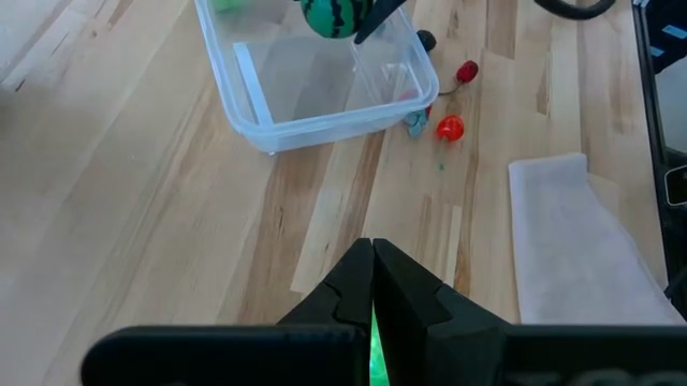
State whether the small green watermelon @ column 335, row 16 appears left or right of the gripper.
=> left
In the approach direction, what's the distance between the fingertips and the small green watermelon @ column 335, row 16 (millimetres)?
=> 178 millimetres
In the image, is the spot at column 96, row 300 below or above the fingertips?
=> below
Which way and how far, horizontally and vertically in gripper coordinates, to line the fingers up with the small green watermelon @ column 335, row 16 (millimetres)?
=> left 19 millimetres / up 91 millimetres
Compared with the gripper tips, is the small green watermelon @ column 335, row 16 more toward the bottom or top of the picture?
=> top
